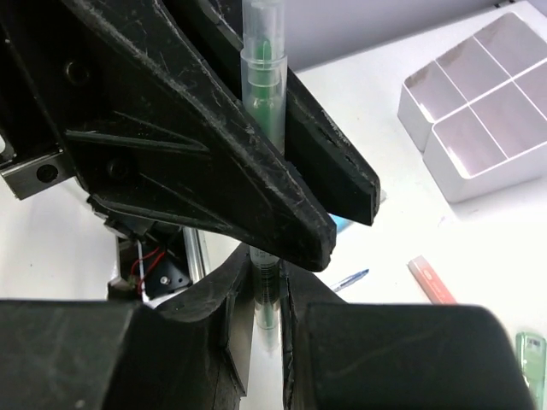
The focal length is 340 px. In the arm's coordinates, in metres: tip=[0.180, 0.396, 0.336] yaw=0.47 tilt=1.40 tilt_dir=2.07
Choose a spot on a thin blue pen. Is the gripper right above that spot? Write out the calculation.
Thin blue pen: at (346, 282)
Where the gripper would land: (267, 245)
Offset right in the image ≈ 0.043 m
Offset up in the image ≈ 0.075 m (measured parallel to the ground, though from here the point appears below the landing spot)
Image right, in the arm's axes = (cos(yaw), sin(yaw)) = (cos(0.47), sin(0.47)) = (0.892, 0.453)
Image up, in the arm's axes = (-sin(yaw), cos(yaw)) = (-0.453, 0.892)
Move = offset right · image right + offset up · image up = 0.043 · (0.892, 0.453) + 0.075 · (-0.453, 0.892) = (0.004, 0.086) m
Target = tip + move = (0.180, 0.396) + (0.004, 0.086) = (0.184, 0.482) m
Length of the move = √(0.004² + 0.086²) = 0.086 m
Lined up (within 0.02 m)? 0.086 ≥ 0.02, so no
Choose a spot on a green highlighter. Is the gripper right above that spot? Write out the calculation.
Green highlighter: at (531, 345)
Where the gripper would land: (267, 245)
Offset right in the image ≈ 0.240 m
Offset up in the image ≈ -0.007 m
Image right, in the arm's axes = (cos(yaw), sin(yaw)) = (cos(0.47), sin(0.47)) = (0.892, 0.453)
Image up, in the arm's axes = (-sin(yaw), cos(yaw)) = (-0.453, 0.892)
Move = offset right · image right + offset up · image up = 0.240 · (0.892, 0.453) + (-0.007) · (-0.453, 0.892) = (0.217, 0.102) m
Target = tip + move = (0.180, 0.396) + (0.217, 0.102) = (0.397, 0.498) m
Length of the move = √(0.217² + 0.102²) = 0.240 m
Lined up (within 0.02 m)? 0.240 ≥ 0.02, so no
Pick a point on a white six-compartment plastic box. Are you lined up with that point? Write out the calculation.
White six-compartment plastic box: at (473, 107)
Where the gripper would land: (267, 245)
Offset right in the image ≈ 0.225 m
Offset up in the image ≈ 0.270 m
Image right, in the arm's axes = (cos(yaw), sin(yaw)) = (cos(0.47), sin(0.47)) = (0.892, 0.453)
Image up, in the arm's axes = (-sin(yaw), cos(yaw)) = (-0.453, 0.892)
Move = offset right · image right + offset up · image up = 0.225 · (0.892, 0.453) + 0.270 · (-0.453, 0.892) = (0.078, 0.343) m
Target = tip + move = (0.180, 0.396) + (0.078, 0.343) = (0.258, 0.739) m
Length of the move = √(0.078² + 0.343²) = 0.352 m
Lined up (within 0.02 m)? 0.352 ≥ 0.02, so no
